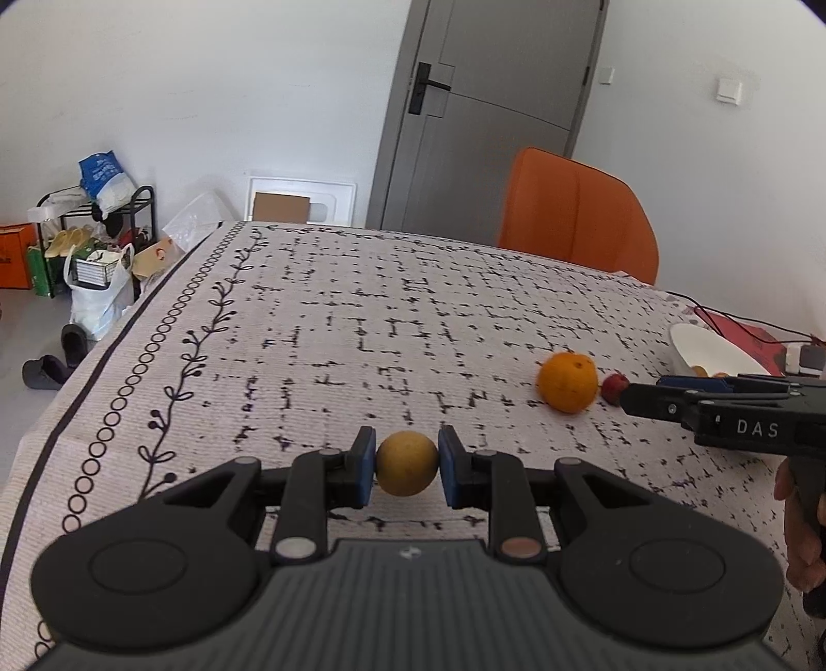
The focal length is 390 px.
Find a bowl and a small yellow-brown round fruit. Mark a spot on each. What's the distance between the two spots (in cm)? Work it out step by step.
Bowl: pixel (695, 346), depth ≈ 34.0 cm
Small yellow-brown round fruit: pixel (408, 455), depth ≈ 12.6 cm
Gap in the image plane ≈ 32.0 cm
Depth gap = 34.0 − 12.6 = 21.4 cm
Total distance = √(gap in the image plane² + depth gap²) = √(32.0² + 21.4²) = 38.5 cm
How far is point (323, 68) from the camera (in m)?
1.232
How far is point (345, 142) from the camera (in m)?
1.432
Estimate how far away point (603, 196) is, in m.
0.789
